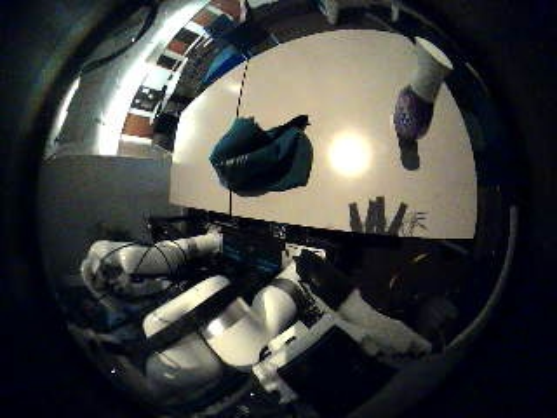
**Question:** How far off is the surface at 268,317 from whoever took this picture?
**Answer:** 20.4 centimeters

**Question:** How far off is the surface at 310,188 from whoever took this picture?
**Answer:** 34.1 centimeters

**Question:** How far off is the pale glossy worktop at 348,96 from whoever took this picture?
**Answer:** 26.5 centimeters

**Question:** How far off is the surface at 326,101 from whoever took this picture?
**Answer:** 30.0 centimeters

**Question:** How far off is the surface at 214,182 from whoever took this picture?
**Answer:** 55.0 centimeters

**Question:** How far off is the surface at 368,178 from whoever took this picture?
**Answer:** 26.6 centimeters

